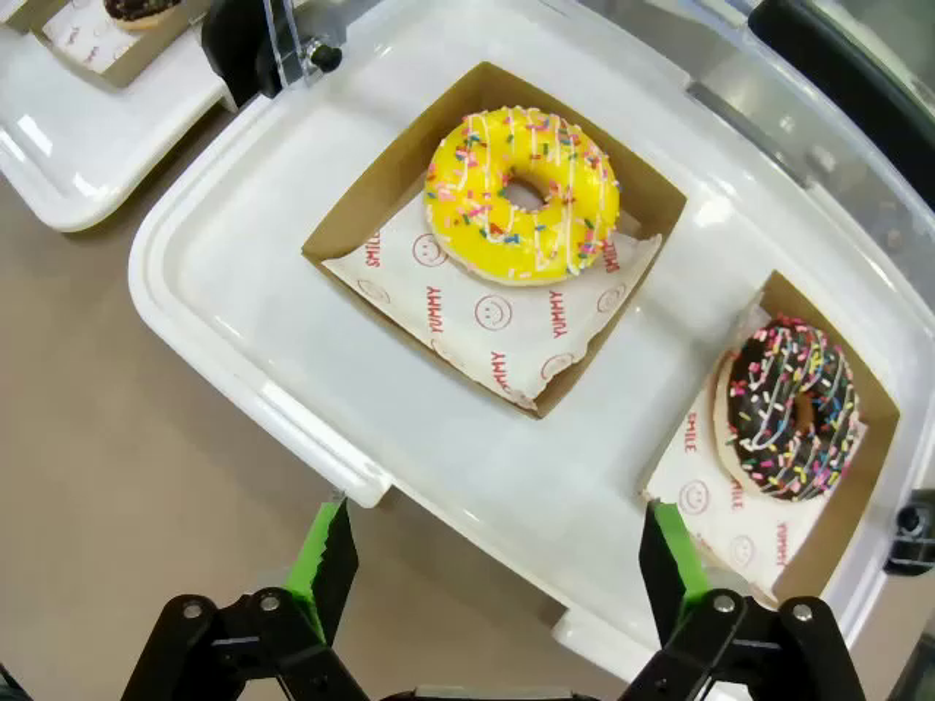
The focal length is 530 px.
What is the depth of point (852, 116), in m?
0.080
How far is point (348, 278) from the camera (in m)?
0.235
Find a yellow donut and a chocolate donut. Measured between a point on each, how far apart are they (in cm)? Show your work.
Yellow donut: pixel (512, 244), depth ≈ 23.1 cm
Chocolate donut: pixel (786, 427), depth ≈ 22.1 cm
Offset in the image plane ≈ 15.7 cm
Depth offset = 23.1 - 22.1 = 1.0 cm
Straight-line distance = √(offset in the image plane² + depth offset²) = √(15.7² + 1.0²) = 15.7 cm
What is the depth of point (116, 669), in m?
0.208
